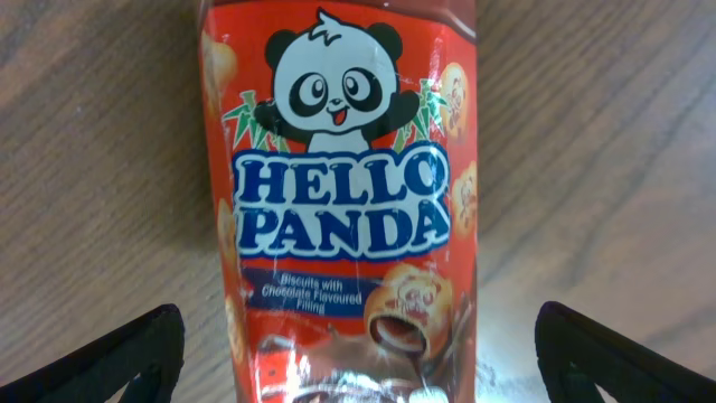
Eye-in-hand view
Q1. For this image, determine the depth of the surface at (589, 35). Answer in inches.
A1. 4.9 inches

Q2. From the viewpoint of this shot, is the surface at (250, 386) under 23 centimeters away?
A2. yes

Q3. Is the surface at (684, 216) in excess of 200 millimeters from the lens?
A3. no

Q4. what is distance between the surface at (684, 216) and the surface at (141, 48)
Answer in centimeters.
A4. 20.6 centimeters

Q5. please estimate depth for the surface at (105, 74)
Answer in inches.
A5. 5.0 inches

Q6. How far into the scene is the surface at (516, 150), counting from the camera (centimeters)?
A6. 13.1 centimeters

